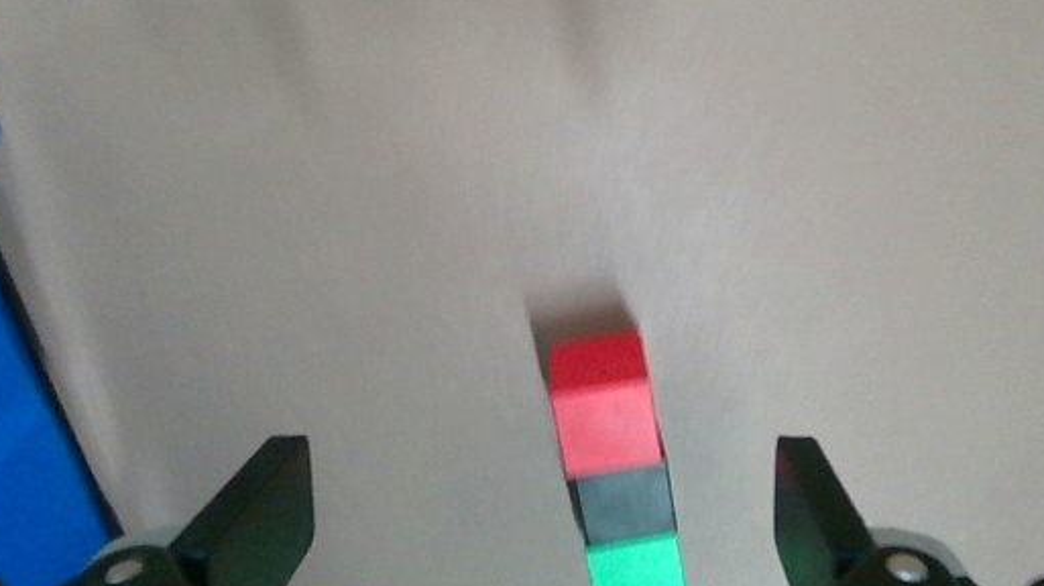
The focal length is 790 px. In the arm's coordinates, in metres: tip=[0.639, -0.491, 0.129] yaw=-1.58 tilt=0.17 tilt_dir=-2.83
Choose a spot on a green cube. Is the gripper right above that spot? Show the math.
Green cube: at (635, 576)
Spot straight below the gripper: (546, 266)
Gap right in the picture ≈ 0.028 m
Gap up in the picture ≈ -0.104 m
Picture right, in the arm's axes = (cos(yaw), sin(yaw)) = (cos(-1.58), sin(-1.58)) = (-0.009, -1.000)
Picture up, in the arm's axes = (-sin(yaw), cos(yaw)) = (1.000, -0.009)
Move = gap right × picture right + gap up × picture up = 0.028 × (-0.009, -1.000) + (-0.104) × (1.000, -0.009) = (-0.104, -0.027) m
New position = tip + move = (0.639, -0.491) + (-0.104, -0.027) = (0.535, -0.518) m
Distance to move = √((-0.104)² + (-0.027)²) = 0.107 m
Lined up (within 0.02 m)? 0.107 ≥ 0.02, so no
